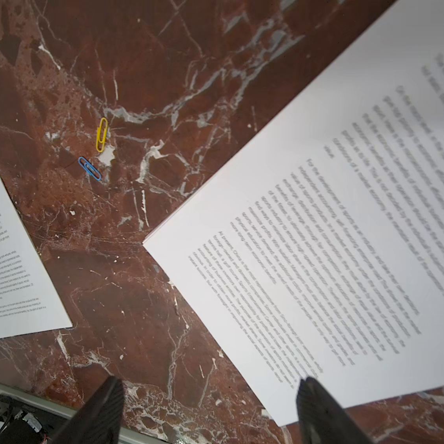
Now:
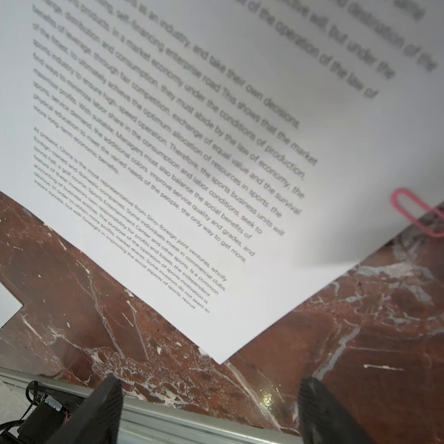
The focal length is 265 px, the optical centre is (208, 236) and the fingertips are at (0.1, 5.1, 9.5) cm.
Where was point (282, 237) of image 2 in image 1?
[380, 361]
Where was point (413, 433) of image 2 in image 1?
out of view
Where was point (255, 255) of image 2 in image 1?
[354, 365]
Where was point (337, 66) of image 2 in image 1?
out of view
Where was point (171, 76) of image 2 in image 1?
[353, 259]
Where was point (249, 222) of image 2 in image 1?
[360, 346]
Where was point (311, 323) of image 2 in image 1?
[371, 415]
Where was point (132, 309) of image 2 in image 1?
[214, 365]
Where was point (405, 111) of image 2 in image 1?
out of view
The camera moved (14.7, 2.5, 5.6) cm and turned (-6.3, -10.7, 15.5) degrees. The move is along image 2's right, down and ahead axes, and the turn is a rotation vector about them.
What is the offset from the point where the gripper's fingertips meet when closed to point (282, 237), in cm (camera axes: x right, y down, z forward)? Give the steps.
Same point in image 1: (380, 361)
Lens distortion: small
With the camera's turn undone = (380, 361) rotated by (6.3, 10.7, -15.5) degrees = (480, 282)
Disparity in x = 480 - 282 = 198 px
Pixels from centre = 480 - 208 = 272 px
Depth = (focal length * move right - pixels from centre * move ahead) / disparity = (265 * 14.7 - 272 * 5.6) / 198 = (3895.5 - 1523.2) / 198 = 2372.3 / 198 = 12.0 cm
Right of the camera = (x - centre x) * depth / focal length = (282 - 208) * 12.0 / 265 = 3.4 cm
Down from the camera = (y - centre y) * depth / focal length = (237 - 236) * 12.0 / 265 = 0.0 cm
Offset = (right, down, depth) - fingertips = (3.4, 0.0, 12.0) - (0.1, 5.1, 9.5) = (3.3, -5.1, 2.5) cm
If I closed now, would that point be between the fingertips? no
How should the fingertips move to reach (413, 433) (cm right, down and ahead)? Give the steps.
Same point in image 1: out of view, so can't triangulate
Depth ≈ 15.4 cm
Right of the camera ≈ 11.9 cm
Down from the camera ≈ 10.7 cm
Offset = (right, down, depth) - fingertips = (11.9, 10.7, 15.4) - (0.1, 5.1, 9.5) = (11.8, 5.6, 5.9) cm
If I closed now, would that point be between the fingertips? no
